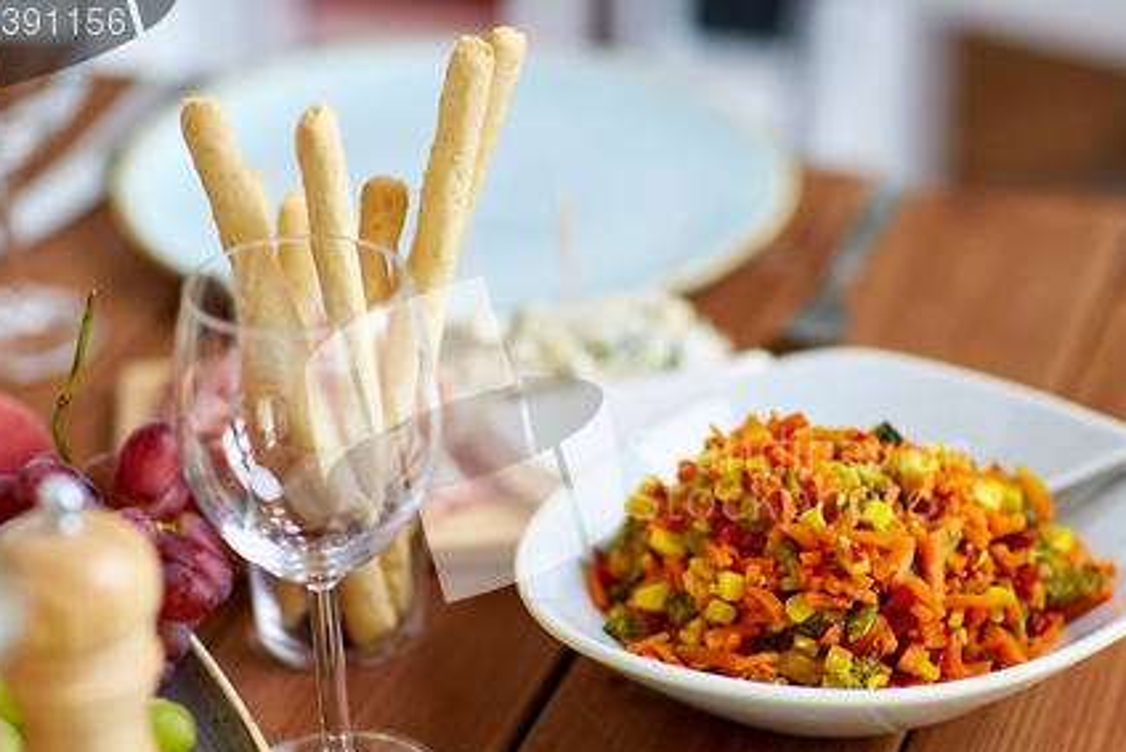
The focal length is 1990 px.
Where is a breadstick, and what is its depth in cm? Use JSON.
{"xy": [362, 354], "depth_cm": 59.9}
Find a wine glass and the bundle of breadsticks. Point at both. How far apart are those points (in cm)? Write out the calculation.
Wine glass: pixel (312, 498), depth ≈ 61.7 cm
Bundle of breadsticks: pixel (351, 282), depth ≈ 64.2 cm
Gap in the image plane ≈ 6.9 cm
Depth gap = 64.2 − 61.7 = 2.5 cm
Total distance = √(gap in the image plane² + depth gap²) = √(6.9² + 2.5²) = 7.3 cm
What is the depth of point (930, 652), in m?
0.69
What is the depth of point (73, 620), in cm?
50.3
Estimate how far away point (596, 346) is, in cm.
90.2
